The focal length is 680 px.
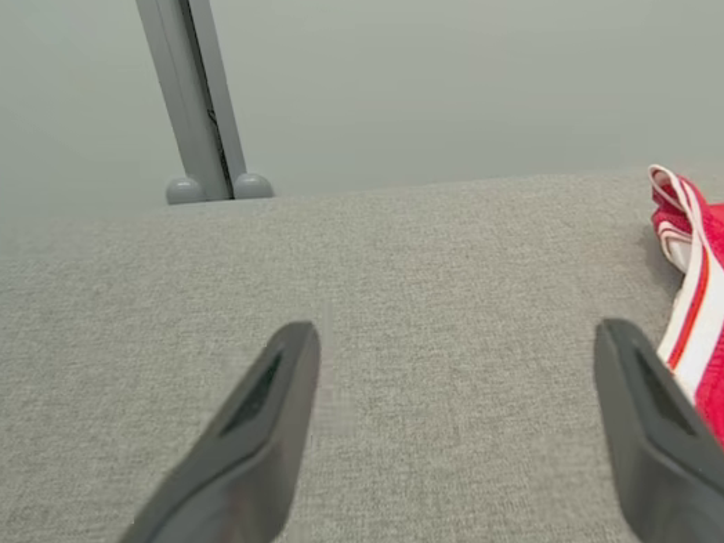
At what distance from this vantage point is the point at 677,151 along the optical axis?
0.746 meters

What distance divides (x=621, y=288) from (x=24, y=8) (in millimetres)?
636

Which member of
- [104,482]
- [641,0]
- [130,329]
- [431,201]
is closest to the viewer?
[104,482]

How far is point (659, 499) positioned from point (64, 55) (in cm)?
74.7

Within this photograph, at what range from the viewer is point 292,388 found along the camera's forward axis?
94 mm

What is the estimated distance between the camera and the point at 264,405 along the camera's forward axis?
9.1cm

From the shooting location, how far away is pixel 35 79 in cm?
71.6

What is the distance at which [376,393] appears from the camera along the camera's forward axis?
0.810 ft

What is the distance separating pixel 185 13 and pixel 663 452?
0.708 m

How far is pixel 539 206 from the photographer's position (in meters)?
0.365

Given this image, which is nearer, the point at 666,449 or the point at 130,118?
the point at 666,449

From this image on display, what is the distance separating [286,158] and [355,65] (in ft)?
0.418

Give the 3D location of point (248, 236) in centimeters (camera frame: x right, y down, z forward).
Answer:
(-5.9, -1.8, 36.6)

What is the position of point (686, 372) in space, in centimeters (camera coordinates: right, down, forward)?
(10.4, 3.3, 20.9)

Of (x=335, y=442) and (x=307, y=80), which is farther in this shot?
(x=307, y=80)

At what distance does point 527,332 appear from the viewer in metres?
0.269

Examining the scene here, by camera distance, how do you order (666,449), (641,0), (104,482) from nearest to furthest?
1. (666,449)
2. (104,482)
3. (641,0)

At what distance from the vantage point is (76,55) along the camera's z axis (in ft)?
2.310

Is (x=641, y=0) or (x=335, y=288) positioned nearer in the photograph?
(x=335, y=288)

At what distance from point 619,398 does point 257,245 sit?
0.284 meters

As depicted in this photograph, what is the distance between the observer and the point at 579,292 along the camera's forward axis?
0.955 feet

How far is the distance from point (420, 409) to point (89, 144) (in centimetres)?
62.5

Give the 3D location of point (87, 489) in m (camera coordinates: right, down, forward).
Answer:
(-0.086, 0.069, 0.223)
